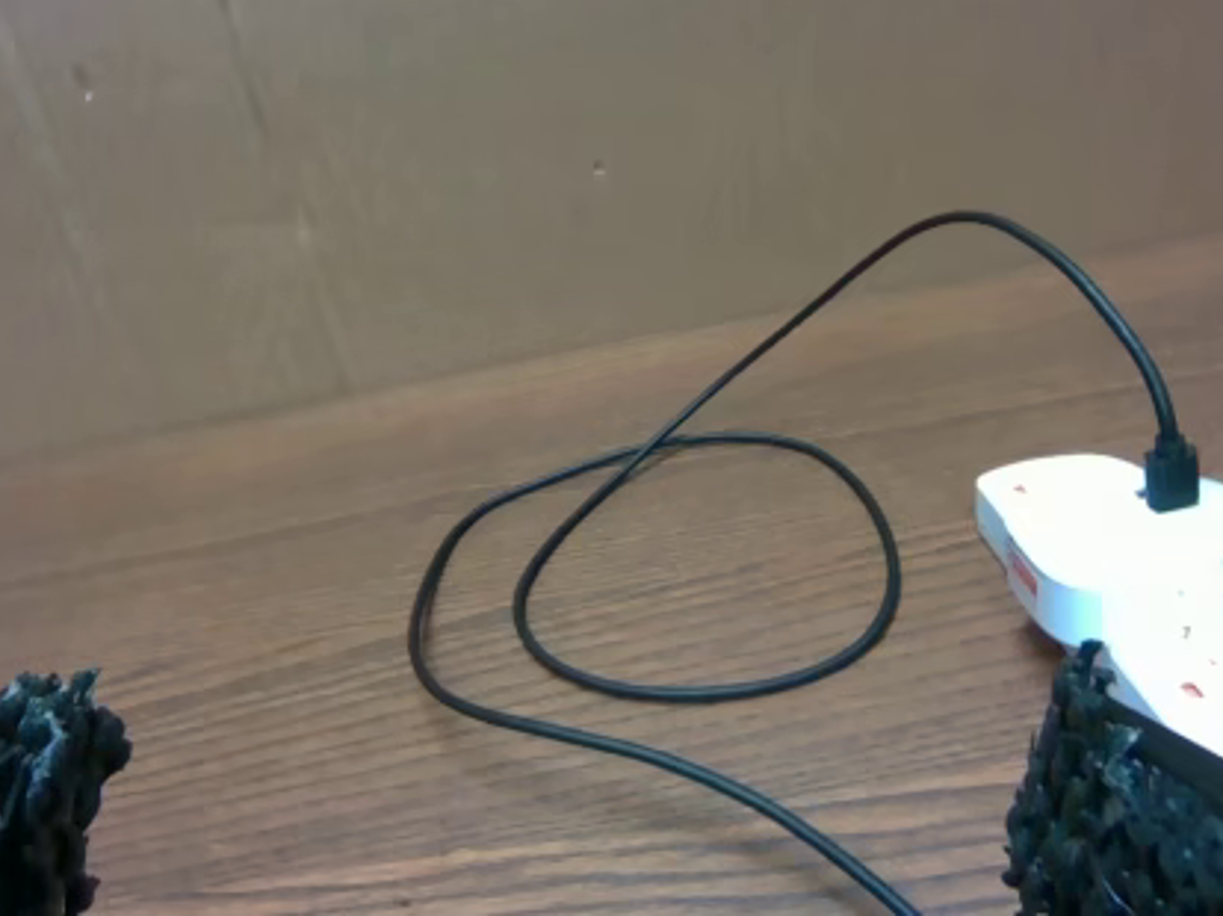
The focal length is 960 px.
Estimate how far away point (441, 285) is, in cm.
61.7
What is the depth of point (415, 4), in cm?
55.1
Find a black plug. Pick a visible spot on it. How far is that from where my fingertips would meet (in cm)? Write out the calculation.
Where the fingertips would meet: at (570, 732), depth ≈ 9.5 cm
Black plug: at (1177, 456), depth ≈ 28.5 cm
Ahead = object depth - fingertip depth = 28.5 - 9.5 = 19.0 cm
Right of the fingertips ≈ 18.1 cm
Down from the fingertips ≈ -1.2 cm
Total distance = sqrt(ahead^2 + right^2 + down^2) = sqrt(19.0^2 + 18.1^2 + (-1.2)^2) = 26.3 cm
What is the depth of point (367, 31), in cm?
55.7
